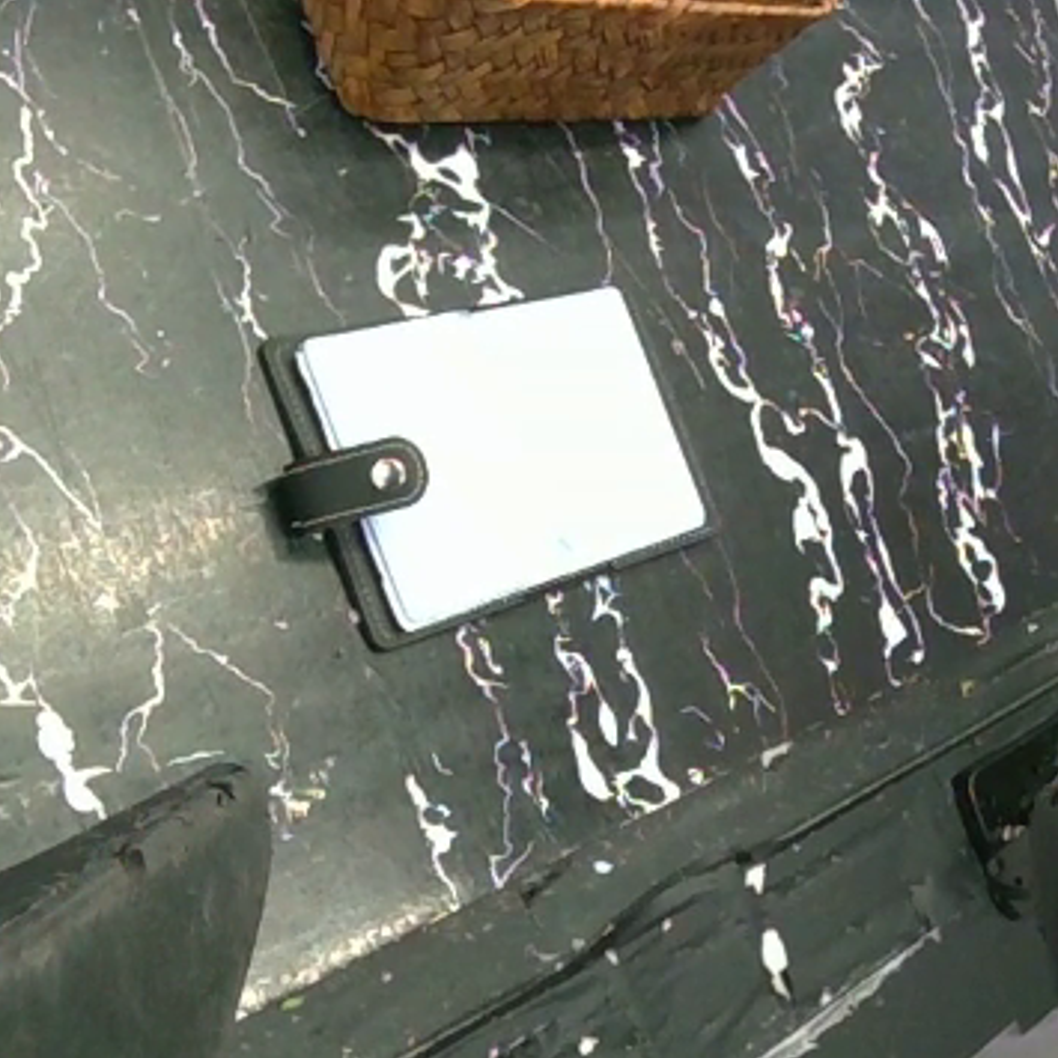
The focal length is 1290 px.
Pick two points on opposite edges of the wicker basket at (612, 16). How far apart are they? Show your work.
Physical size ≈ 19.3 cm
Edge pixels: (308, 17), (824, 17)
Apparent size = 824 - 308 = 516 px
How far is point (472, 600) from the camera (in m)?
0.423
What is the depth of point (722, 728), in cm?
49.2
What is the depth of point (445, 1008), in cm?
40.0
